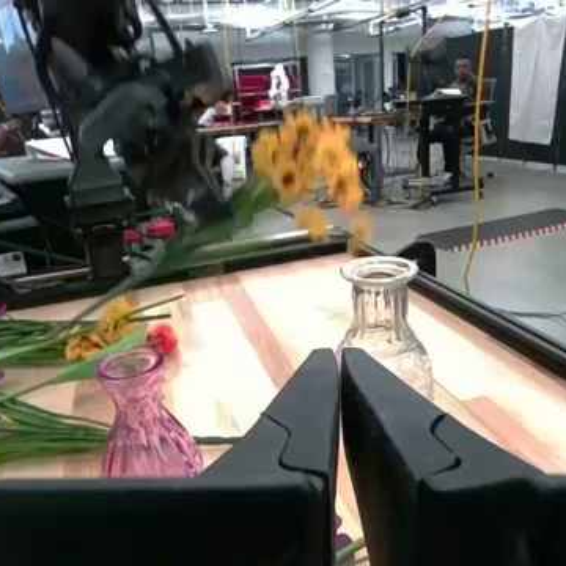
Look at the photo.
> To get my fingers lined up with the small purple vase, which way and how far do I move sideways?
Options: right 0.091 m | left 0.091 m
left 0.091 m
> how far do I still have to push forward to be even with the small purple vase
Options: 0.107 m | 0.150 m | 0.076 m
0.150 m
